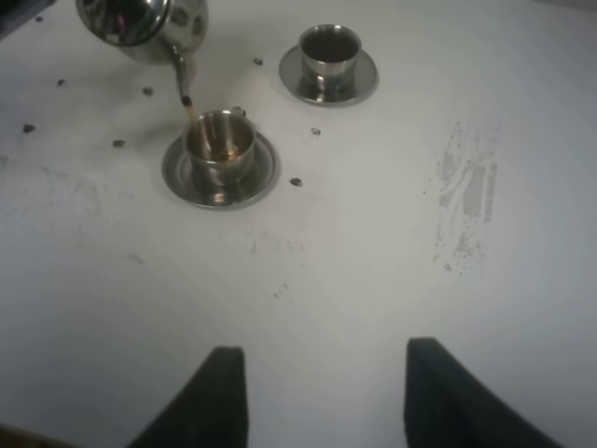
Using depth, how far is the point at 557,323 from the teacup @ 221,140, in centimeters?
29.4 centimeters.

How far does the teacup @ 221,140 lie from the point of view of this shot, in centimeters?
47.6 centimeters.

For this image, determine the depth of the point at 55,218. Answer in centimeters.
44.7 centimeters.

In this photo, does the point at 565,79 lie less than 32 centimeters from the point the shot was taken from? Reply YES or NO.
NO.

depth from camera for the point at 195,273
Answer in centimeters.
42.1 centimeters.

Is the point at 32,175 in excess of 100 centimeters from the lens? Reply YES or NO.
NO.

